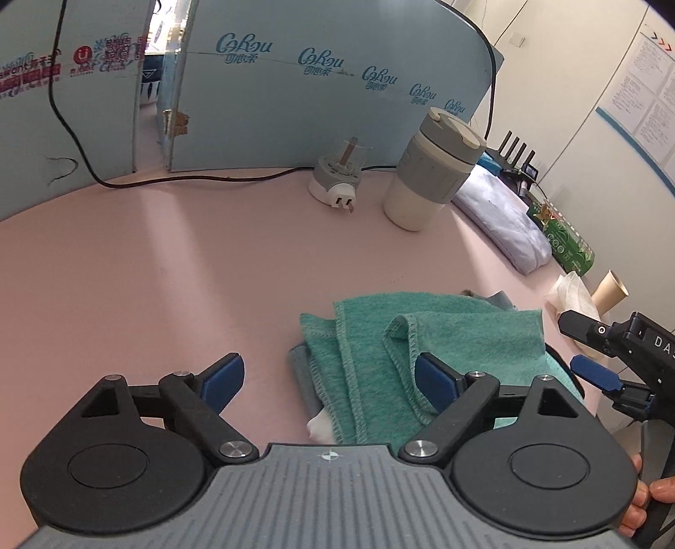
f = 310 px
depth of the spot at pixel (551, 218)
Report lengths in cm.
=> 58.0 cm, roughly.
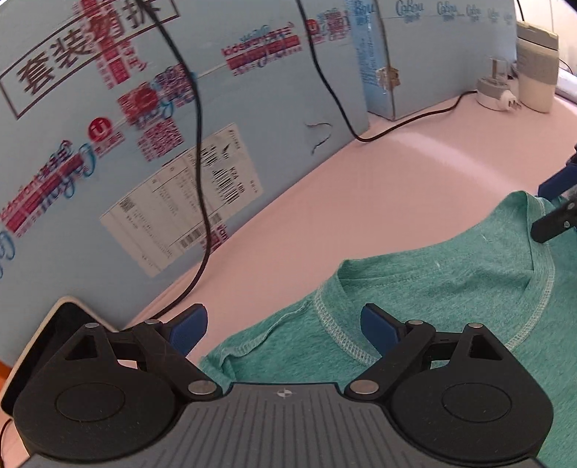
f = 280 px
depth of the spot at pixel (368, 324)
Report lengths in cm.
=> 12.3 cm, roughly.
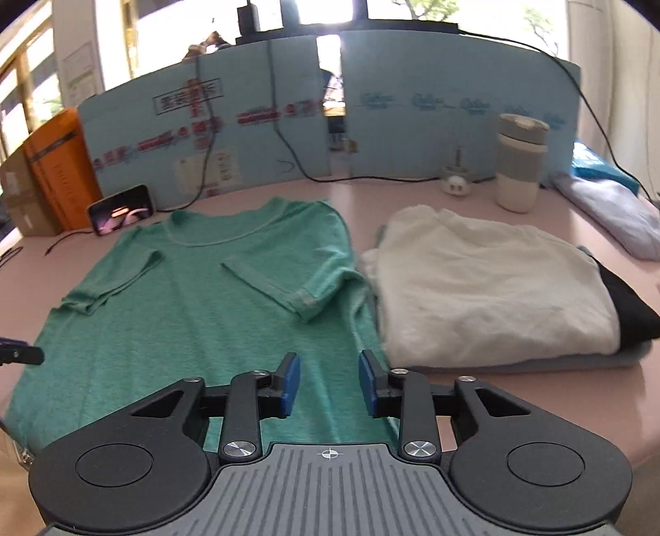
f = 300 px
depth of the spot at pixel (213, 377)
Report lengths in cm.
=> 25.3 cm, roughly.
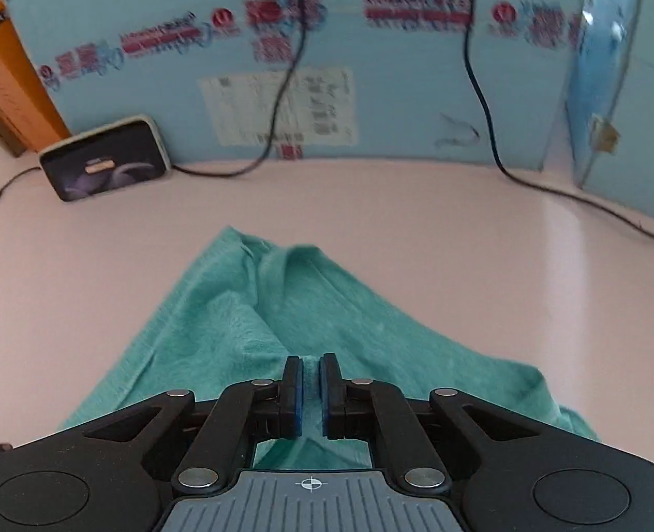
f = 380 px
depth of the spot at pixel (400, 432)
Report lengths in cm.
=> 7.1 cm, roughly.
